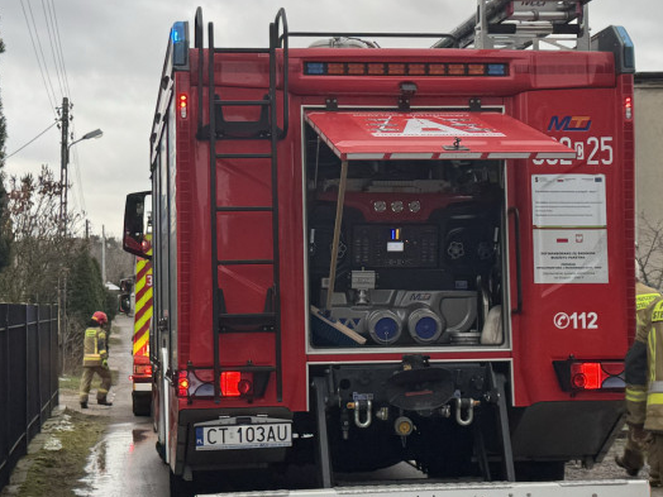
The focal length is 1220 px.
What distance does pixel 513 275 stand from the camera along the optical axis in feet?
24.0

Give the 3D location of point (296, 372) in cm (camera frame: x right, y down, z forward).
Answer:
(-20, 72, 709)

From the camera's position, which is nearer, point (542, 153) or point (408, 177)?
point (542, 153)

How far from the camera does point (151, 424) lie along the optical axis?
1830 centimetres

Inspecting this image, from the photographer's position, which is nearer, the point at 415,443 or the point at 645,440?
the point at 645,440

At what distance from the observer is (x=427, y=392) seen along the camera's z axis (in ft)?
23.8

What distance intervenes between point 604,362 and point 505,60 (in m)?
1.90

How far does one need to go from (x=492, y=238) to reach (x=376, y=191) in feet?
2.64

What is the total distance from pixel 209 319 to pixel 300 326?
536 mm

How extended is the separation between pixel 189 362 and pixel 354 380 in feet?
3.28

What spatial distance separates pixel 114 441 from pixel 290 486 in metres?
5.22

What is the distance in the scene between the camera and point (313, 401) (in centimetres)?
725

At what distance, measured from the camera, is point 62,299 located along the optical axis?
104 ft

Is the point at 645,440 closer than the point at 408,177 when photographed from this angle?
Yes

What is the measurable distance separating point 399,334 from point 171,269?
1.47 metres

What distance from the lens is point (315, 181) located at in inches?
291

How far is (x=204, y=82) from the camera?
23.1 ft

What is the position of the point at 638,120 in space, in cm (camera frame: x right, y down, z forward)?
(529, -220, 2110)

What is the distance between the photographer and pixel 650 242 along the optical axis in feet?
69.0

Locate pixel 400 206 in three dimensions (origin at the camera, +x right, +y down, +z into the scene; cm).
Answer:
(45, -27, 795)

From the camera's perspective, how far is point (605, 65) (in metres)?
7.37
